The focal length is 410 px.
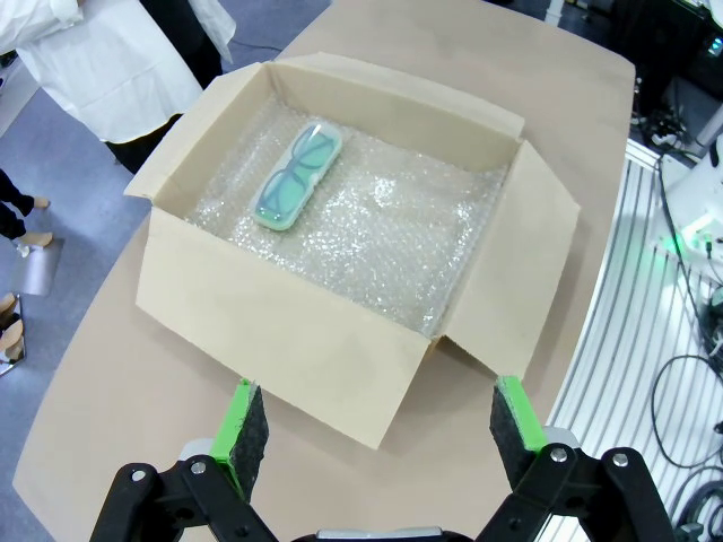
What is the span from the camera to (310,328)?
1.260 feet

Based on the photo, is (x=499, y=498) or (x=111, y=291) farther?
(x=111, y=291)

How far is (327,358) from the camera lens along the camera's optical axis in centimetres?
38.3

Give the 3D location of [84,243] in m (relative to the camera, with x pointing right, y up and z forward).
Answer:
(-1.307, 0.160, 1.627)

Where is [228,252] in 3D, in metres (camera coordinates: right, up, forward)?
(-0.134, 0.025, 0.400)

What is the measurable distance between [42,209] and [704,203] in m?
2.640

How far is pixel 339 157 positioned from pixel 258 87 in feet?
0.500

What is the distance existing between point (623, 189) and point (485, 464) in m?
0.602

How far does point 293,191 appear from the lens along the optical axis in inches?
19.69

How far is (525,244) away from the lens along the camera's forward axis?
401mm

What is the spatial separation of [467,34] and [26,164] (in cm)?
260.1

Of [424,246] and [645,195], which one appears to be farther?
[645,195]

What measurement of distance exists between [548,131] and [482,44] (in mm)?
218

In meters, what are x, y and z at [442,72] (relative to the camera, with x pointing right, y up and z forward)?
(0.131, 0.330, 0.598)

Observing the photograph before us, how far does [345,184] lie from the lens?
20.57 inches

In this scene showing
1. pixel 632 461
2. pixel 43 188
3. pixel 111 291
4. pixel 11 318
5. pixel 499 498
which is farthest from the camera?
pixel 43 188

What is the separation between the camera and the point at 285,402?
43.8cm

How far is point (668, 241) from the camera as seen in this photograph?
61.6 cm

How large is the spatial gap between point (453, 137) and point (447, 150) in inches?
0.95

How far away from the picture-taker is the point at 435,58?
2.012ft

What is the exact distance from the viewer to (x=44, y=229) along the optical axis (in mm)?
1680

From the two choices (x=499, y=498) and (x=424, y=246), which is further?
(x=424, y=246)

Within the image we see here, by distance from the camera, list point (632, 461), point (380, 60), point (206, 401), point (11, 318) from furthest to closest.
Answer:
point (11, 318) → point (380, 60) → point (206, 401) → point (632, 461)
